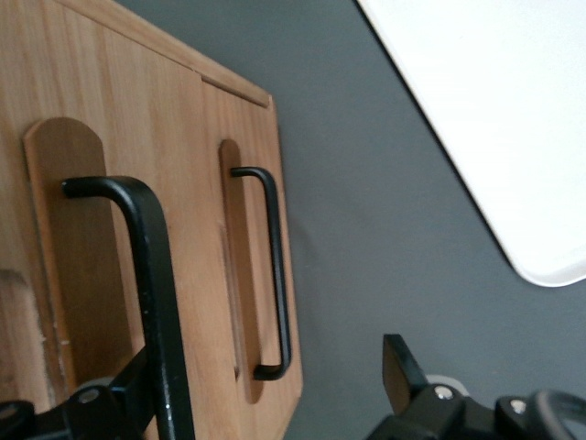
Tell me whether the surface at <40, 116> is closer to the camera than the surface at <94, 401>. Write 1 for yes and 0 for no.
0

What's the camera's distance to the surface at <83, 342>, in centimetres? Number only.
13.4

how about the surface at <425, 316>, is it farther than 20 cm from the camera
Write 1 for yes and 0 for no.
1

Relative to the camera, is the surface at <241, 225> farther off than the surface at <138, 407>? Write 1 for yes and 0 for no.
1

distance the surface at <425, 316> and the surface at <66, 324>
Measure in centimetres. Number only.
33.5

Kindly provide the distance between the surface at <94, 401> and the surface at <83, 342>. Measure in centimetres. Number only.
4.8

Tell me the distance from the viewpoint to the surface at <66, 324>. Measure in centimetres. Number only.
12.8

